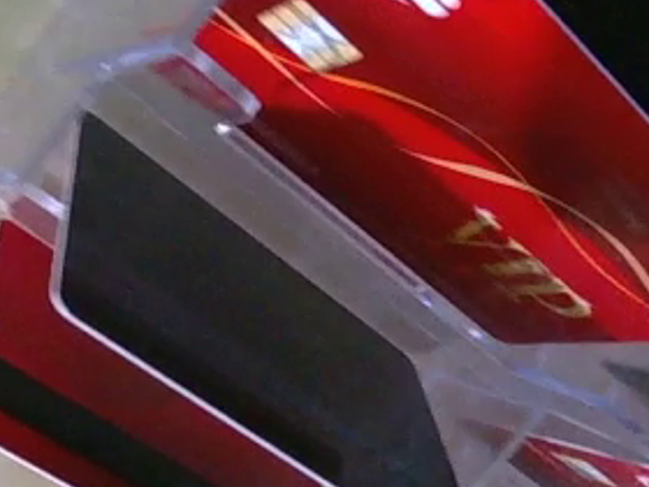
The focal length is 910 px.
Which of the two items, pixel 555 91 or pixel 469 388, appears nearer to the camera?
pixel 555 91

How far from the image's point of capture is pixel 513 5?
96 millimetres

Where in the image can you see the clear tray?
[126,59]

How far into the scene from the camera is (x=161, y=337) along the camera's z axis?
114mm

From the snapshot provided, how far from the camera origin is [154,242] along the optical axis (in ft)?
0.431

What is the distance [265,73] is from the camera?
0.394ft

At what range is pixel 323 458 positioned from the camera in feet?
0.419

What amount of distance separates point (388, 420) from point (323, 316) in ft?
0.073

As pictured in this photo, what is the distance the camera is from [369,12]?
103 millimetres

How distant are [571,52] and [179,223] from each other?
0.222ft

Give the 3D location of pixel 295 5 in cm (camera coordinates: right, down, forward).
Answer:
(-0.4, -2.8, 10.7)

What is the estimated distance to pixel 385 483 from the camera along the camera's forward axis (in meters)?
0.139

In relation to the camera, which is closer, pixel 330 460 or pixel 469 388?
pixel 330 460

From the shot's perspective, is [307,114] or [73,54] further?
[73,54]

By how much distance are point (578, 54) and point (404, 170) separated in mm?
35

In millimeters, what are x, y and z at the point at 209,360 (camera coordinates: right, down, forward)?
(-15, 16, 121)

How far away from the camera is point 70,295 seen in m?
0.104

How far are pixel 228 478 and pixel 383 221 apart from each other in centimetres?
5.7
